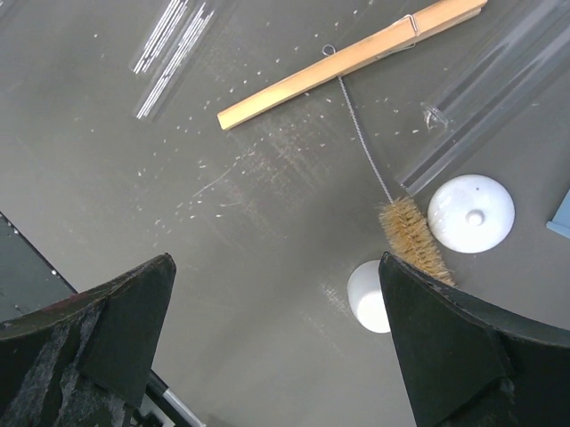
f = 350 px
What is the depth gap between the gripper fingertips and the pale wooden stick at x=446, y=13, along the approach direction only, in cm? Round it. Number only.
13

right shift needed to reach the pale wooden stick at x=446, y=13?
yep

